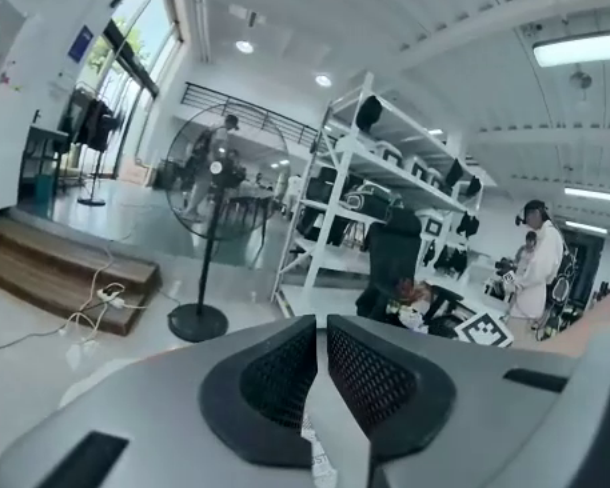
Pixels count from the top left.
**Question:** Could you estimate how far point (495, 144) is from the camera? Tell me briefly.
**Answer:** That's 2.11m.

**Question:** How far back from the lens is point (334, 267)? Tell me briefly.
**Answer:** About 1.40m.

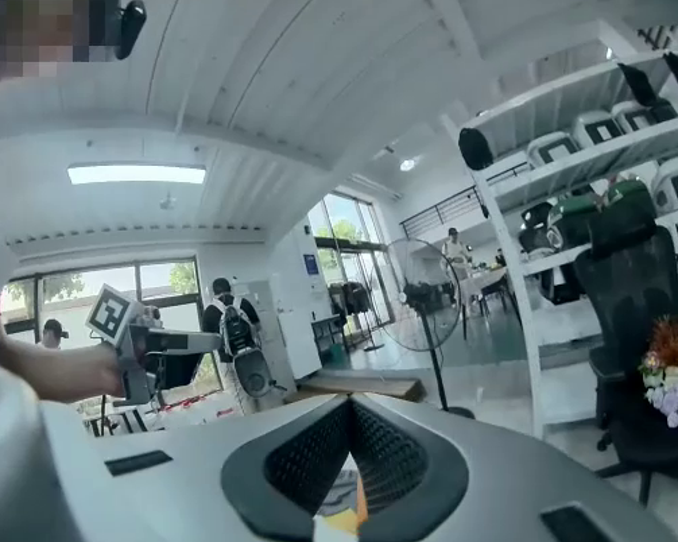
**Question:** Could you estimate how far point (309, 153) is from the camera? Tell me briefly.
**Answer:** That's 2.25m.

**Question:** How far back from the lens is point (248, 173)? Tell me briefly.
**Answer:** About 2.27m.

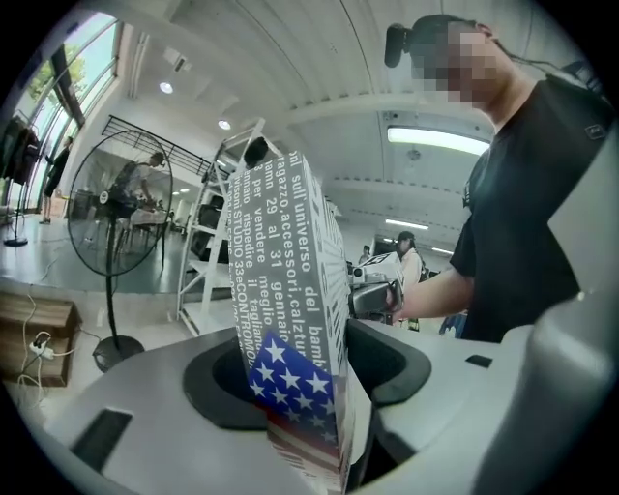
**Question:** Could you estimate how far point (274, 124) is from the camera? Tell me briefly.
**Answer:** That's 1.71m.

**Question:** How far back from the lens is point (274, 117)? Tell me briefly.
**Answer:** About 1.60m.

